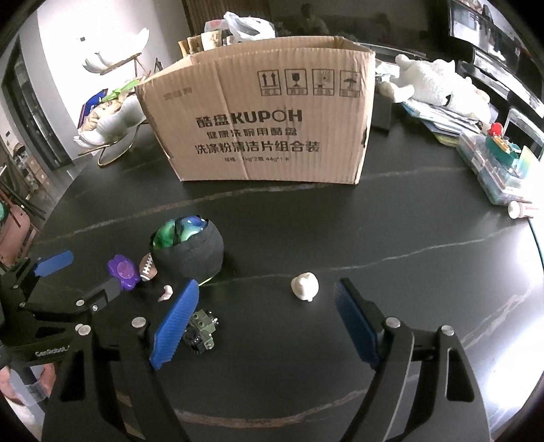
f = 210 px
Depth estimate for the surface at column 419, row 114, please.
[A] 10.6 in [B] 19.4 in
A
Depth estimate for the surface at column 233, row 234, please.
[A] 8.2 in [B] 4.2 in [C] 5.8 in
A
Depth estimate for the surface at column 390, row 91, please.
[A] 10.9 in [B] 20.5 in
A
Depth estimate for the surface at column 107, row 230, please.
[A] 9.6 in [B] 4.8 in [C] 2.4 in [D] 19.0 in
A
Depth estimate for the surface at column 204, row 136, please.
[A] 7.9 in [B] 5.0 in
A
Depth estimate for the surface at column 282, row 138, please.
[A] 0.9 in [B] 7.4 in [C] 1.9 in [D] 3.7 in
B
